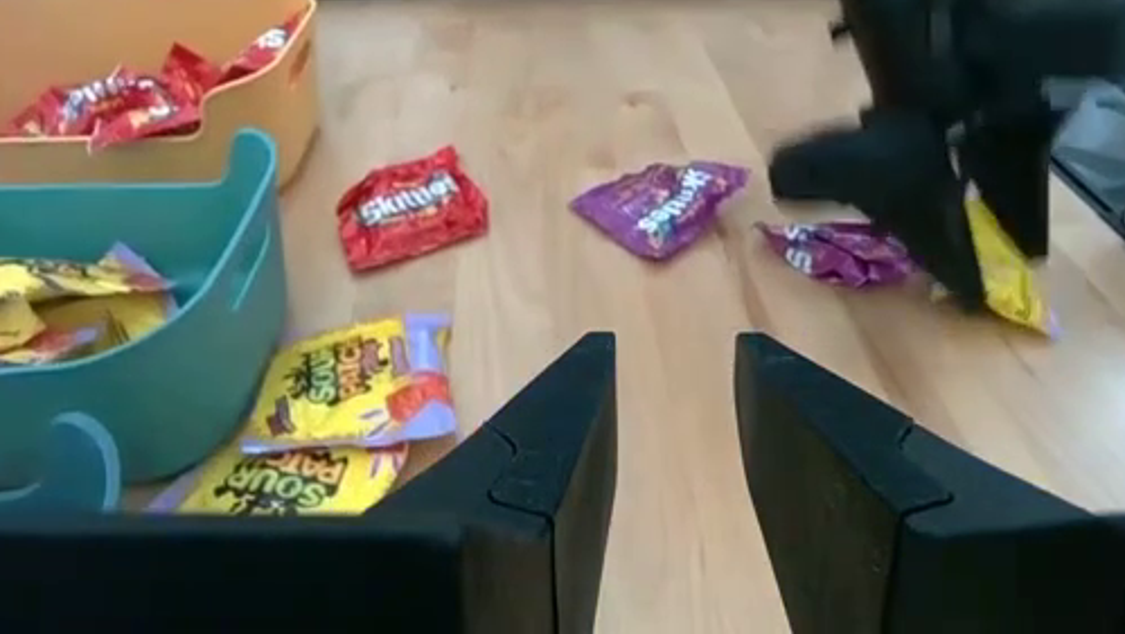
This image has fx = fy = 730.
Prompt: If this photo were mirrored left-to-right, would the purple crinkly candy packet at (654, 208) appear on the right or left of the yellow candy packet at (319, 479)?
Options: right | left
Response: left

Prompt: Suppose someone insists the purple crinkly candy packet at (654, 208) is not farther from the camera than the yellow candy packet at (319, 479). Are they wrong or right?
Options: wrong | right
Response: wrong

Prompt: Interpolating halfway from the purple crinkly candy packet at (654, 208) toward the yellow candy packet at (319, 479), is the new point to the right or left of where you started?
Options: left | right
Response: left

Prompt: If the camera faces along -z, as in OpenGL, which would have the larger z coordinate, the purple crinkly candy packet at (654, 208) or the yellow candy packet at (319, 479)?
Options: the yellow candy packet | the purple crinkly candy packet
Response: the yellow candy packet

